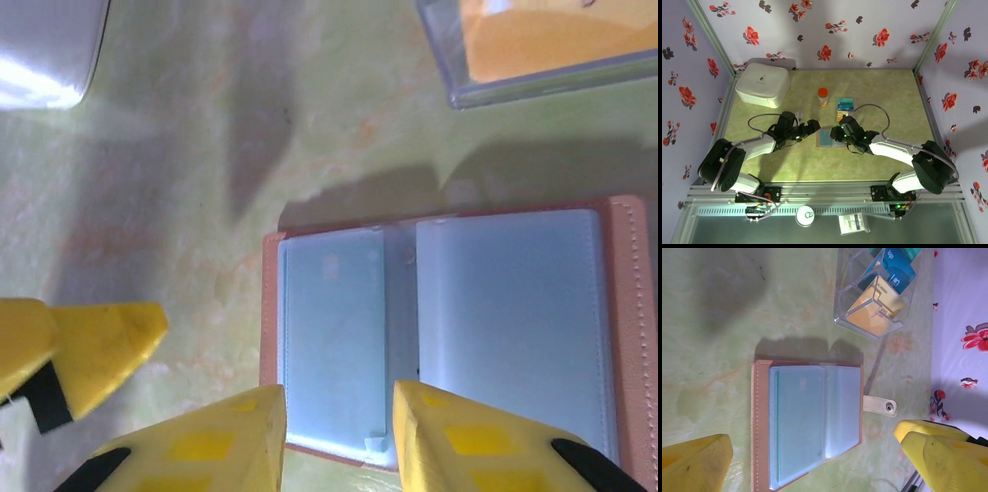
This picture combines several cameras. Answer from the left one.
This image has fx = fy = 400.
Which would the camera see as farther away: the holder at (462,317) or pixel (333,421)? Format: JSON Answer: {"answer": "pixel (333,421)"}
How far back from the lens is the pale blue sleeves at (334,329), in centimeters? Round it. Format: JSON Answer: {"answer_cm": 17}
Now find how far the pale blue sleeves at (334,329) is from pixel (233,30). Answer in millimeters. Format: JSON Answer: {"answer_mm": 201}
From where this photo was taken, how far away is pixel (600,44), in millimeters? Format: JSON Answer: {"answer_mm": 132}
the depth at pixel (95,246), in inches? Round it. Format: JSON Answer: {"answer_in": 12}
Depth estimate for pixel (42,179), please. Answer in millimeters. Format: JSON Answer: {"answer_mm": 386}
